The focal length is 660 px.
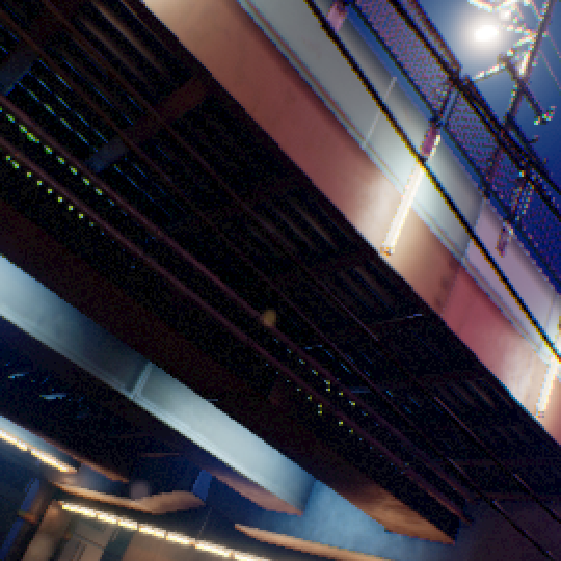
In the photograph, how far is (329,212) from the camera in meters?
10.0

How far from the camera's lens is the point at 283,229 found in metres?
11.3

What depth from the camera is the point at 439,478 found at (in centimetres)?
1634

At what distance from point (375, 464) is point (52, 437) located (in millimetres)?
16829

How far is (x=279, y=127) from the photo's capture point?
9343 millimetres

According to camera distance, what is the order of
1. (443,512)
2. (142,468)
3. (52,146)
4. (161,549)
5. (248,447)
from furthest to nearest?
(161,549)
(142,468)
(248,447)
(443,512)
(52,146)

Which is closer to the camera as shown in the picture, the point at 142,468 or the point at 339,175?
the point at 339,175

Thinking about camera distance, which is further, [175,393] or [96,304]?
[175,393]

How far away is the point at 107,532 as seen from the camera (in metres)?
48.9

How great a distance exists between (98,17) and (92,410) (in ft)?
66.9

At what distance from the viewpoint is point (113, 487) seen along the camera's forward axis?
29.0 m

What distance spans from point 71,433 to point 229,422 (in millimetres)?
11206

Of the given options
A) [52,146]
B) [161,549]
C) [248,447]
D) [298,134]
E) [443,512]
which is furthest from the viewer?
[161,549]

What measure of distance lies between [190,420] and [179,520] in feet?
35.3

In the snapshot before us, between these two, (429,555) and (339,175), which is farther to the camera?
(429,555)

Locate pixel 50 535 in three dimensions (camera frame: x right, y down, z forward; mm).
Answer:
(-13145, 14510, 35027)

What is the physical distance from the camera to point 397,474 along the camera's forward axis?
15.3 m

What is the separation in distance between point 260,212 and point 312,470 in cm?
759

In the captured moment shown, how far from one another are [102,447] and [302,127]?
22.0 meters

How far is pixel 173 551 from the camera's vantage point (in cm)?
3375

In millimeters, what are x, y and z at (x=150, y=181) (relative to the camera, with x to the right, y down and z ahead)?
(-2219, -1572, 11366)

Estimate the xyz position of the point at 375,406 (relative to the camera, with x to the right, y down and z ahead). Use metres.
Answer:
(2.09, 2.92, 15.10)

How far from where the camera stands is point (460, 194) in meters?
12.0
